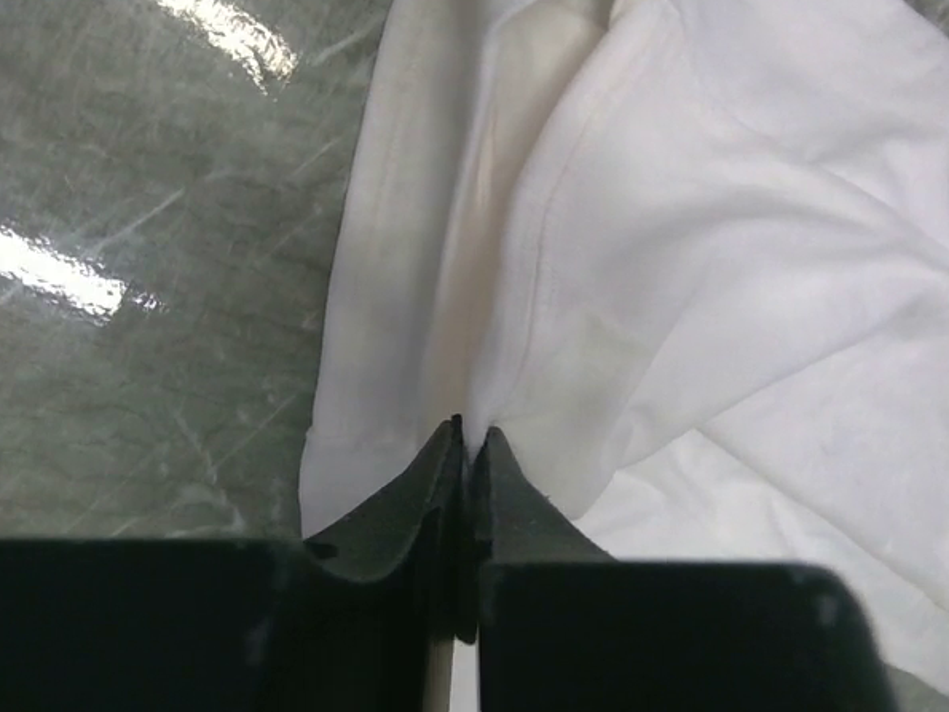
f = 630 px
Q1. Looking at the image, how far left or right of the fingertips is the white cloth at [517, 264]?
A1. right: 1.1 cm

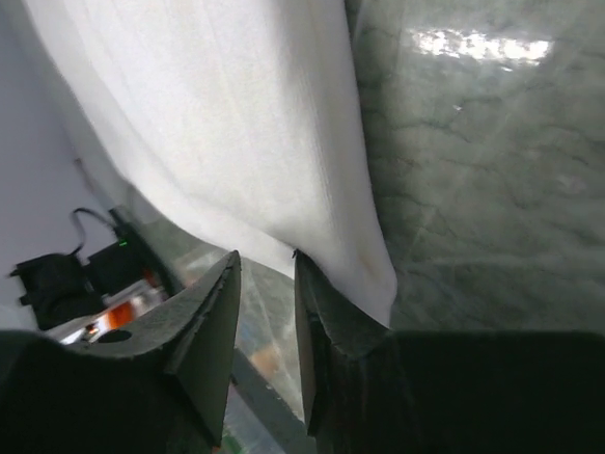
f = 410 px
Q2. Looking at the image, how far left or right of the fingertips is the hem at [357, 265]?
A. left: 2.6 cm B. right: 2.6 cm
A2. B. right: 2.6 cm

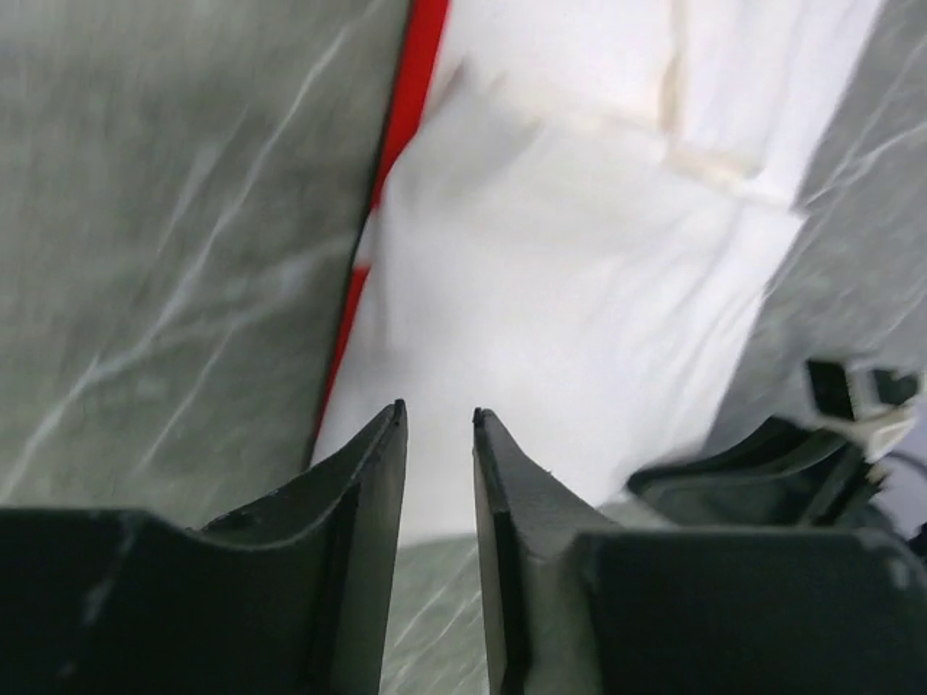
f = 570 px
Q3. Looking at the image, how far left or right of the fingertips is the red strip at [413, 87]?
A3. left: 1.1 cm

